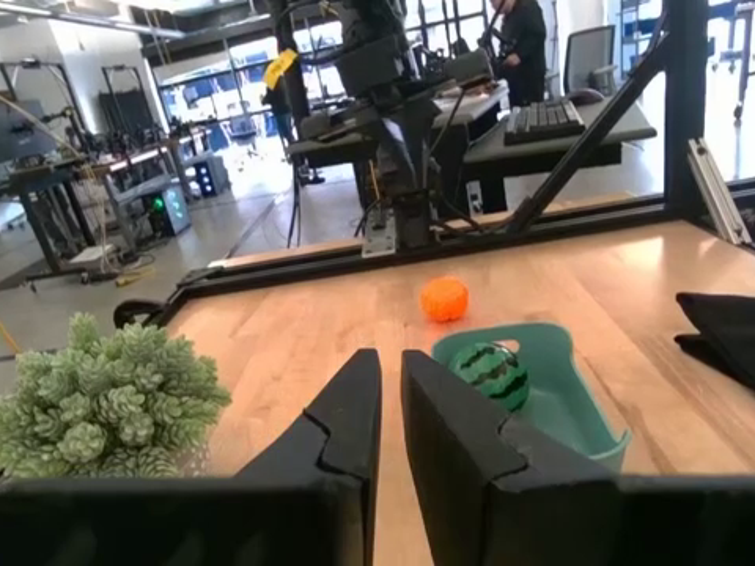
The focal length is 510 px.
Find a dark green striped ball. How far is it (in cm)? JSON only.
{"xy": [488, 367], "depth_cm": 34.8}
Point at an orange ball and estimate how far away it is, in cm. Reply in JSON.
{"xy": [445, 293], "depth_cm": 53.7}
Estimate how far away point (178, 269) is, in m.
3.43
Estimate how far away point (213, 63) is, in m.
4.72
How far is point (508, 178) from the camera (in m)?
1.03
